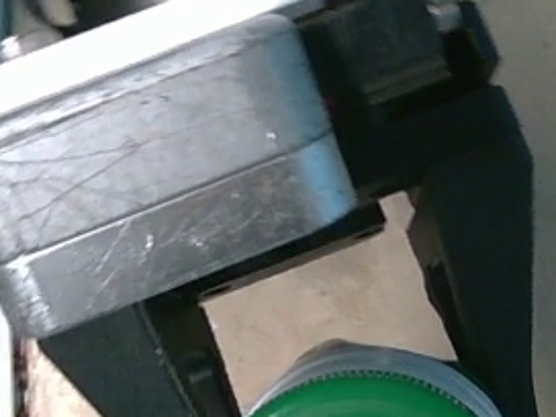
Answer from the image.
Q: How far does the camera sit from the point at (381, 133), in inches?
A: about 5.7 in
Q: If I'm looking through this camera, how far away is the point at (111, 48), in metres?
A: about 0.091 m
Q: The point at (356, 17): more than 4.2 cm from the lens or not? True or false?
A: true
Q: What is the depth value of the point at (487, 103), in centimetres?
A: about 14.3 cm
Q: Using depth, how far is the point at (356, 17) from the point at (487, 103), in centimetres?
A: about 5.9 cm
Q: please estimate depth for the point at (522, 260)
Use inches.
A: about 5.7 in
